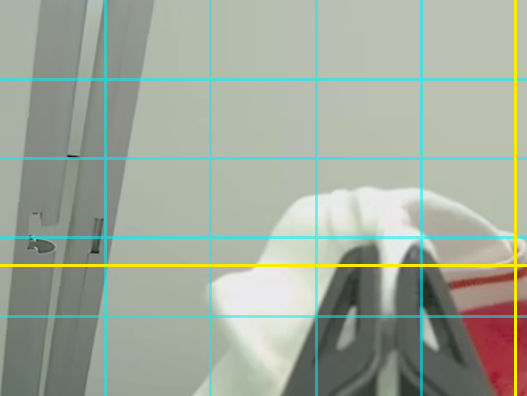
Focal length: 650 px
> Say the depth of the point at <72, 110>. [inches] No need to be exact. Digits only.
22
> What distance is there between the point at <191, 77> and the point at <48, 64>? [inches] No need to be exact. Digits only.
5
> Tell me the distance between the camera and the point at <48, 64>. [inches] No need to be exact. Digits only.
22
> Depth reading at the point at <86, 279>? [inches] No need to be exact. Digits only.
25
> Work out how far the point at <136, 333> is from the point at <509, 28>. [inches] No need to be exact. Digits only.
20
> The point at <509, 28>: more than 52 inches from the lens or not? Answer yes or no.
no
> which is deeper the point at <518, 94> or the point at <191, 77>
point at <518, 94>
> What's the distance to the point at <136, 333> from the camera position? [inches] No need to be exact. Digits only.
26
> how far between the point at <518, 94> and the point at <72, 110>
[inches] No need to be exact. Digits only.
20
